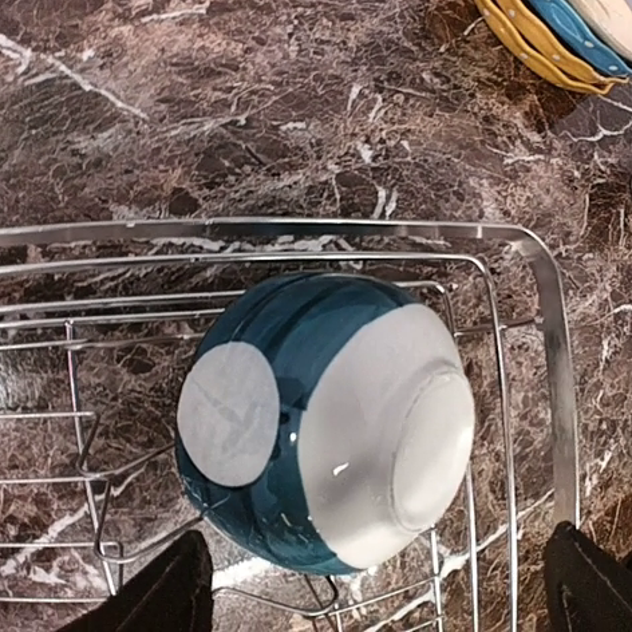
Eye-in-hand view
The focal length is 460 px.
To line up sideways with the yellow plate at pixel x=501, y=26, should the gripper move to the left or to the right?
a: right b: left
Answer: a
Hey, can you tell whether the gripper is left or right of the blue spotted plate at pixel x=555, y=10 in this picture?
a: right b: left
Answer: b
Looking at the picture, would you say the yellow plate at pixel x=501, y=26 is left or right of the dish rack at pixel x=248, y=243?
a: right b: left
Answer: a
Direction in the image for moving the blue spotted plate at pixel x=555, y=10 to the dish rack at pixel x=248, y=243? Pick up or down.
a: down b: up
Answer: a
